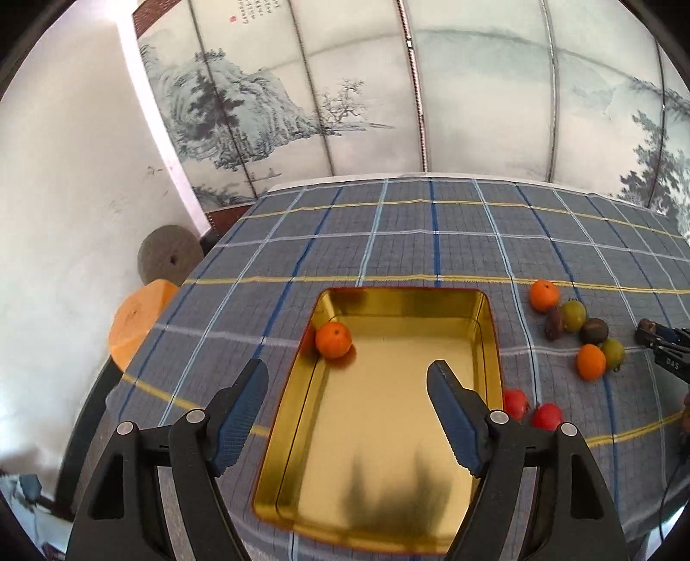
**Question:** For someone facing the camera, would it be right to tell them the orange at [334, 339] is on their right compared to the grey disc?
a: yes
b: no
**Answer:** b: no

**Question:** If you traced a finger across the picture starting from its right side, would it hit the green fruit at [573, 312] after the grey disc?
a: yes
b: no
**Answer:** b: no

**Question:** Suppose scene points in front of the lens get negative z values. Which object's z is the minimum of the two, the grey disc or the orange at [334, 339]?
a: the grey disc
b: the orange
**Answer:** a: the grey disc

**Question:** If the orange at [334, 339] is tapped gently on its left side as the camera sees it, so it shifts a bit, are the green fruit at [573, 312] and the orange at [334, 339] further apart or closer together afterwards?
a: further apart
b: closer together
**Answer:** b: closer together

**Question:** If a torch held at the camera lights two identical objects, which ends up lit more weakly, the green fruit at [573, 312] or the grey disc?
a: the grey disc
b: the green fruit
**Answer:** a: the grey disc

